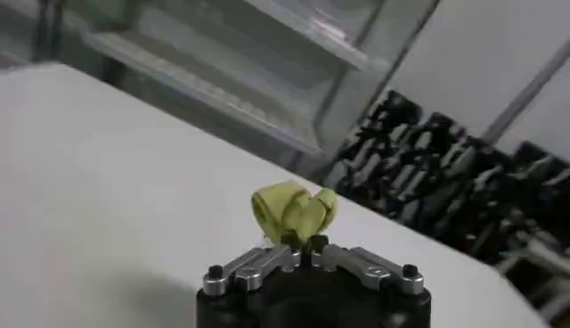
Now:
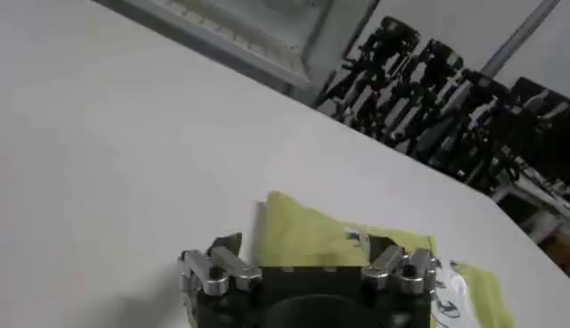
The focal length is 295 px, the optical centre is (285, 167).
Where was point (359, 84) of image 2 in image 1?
[367, 151]
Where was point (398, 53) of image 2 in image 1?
[403, 124]
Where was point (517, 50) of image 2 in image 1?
[517, 117]
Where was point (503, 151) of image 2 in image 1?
[514, 214]
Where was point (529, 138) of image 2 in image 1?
[536, 204]
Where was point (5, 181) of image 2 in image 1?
[95, 294]
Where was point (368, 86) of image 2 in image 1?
[376, 154]
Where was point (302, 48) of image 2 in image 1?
[314, 117]
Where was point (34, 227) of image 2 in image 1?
out of view
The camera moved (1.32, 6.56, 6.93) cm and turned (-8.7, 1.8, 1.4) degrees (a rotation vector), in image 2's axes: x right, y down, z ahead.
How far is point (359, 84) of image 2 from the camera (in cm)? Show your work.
Match in image 1: (367, 151)
Lens distortion: small
With the camera's turn undone = (367, 151) rotated by (8.7, -1.8, -1.4) degrees = (358, 104)
Parallax in y = 104 - 84 = 20 px
Pixels from centre = 104 - 167 = -63 px
Depth = (focal length · move down - pixels from centre · move ahead) / parallax = (295 · 6.56 - (-63) · 6.93) / 20 = (1935.2 - (-436.59)) / 20 = 2371.79 / 20 = 118.6 cm
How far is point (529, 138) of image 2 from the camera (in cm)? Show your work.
Match in image 1: (536, 204)
Lens distortion: small
With the camera's turn undone = (536, 204) rotated by (8.7, -1.8, -1.4) degrees = (519, 153)
Parallax in y = 153 - 138 = 15 px
Pixels from centre = 153 - 167 = -14 px
Depth = (focal length · move down - pixels from centre · move ahead) / parallax = (295 · 6.56 - (-14) · 6.93) / 15 = (1935.2 - (-97.02)) / 15 = 2032.22 / 15 = 135.5 cm
